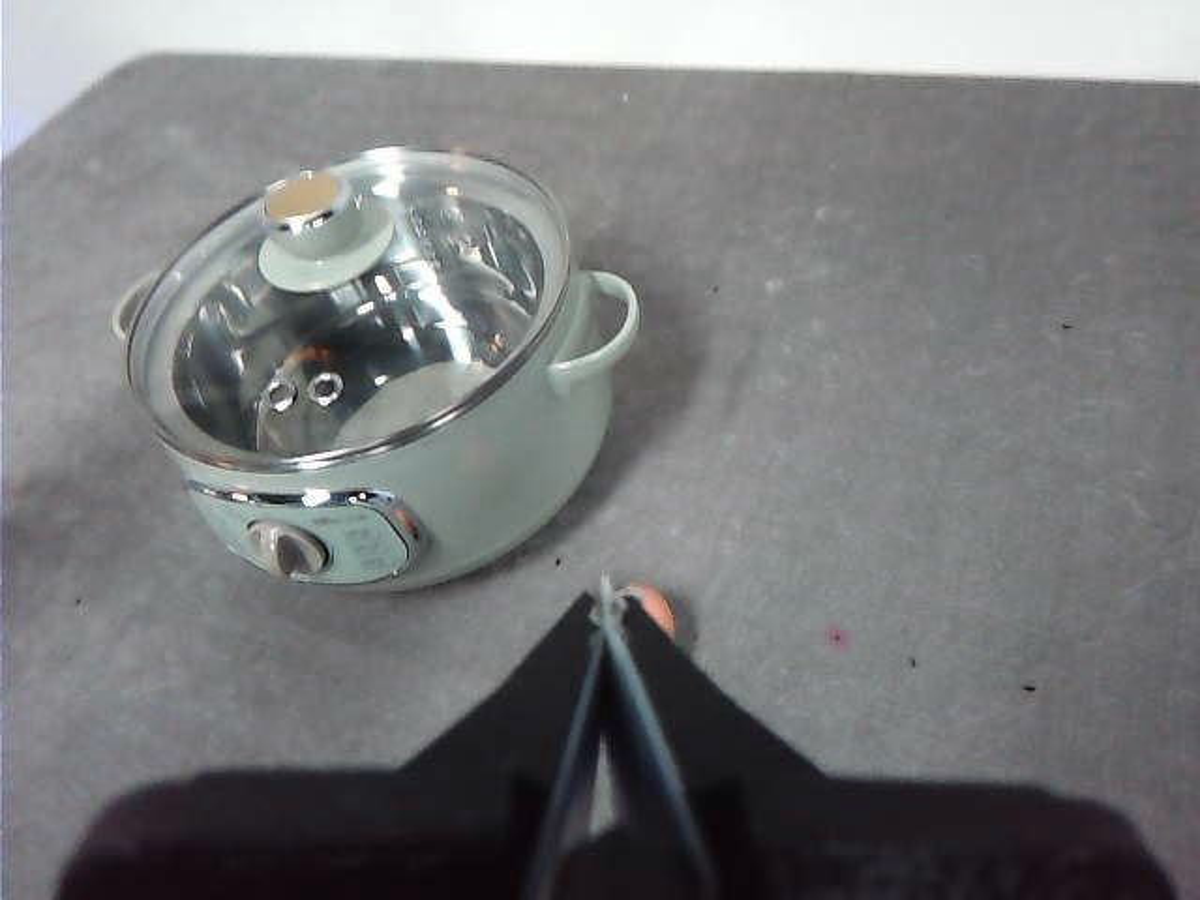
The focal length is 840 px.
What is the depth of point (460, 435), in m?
0.392
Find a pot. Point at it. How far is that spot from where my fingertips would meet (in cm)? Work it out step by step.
Where the fingertips would meet: pixel (614, 610), depth ≈ 13.4 cm
Pot: pixel (469, 471), depth ≈ 40.9 cm
Ahead = object depth - fingertip depth = 40.9 - 13.4 = 27.5 cm
Right of the fingertips ≈ -7.0 cm
Down from the fingertips ≈ -1.4 cm
Distance = √(ahead² + right² + down²) = √(27.5² + (-7.0)² + (-1.4)²) = 28.4 cm
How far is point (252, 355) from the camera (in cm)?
48.7
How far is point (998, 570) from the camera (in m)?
0.436
